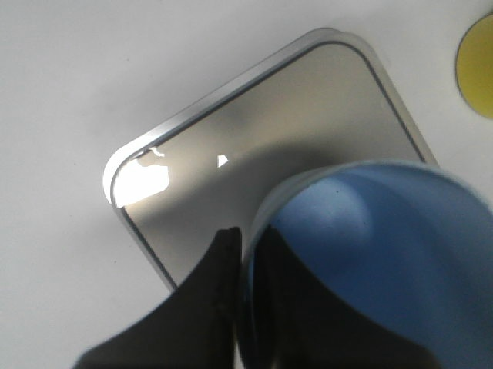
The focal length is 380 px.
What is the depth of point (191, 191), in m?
0.169
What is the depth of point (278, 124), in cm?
17.0
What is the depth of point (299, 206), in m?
0.190
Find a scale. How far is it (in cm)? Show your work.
Pixel: (320, 104)
Endpoints: (132, 233), (393, 86)
Size in the image = sqrt((393 - 132)^2 + (233 - 86)^2) = 300 px
Actual size ≈ 13.8 cm
Distance from the camera = focal length * actual size / size in the image = 380 * 13.8 / 300 = 17.5 cm
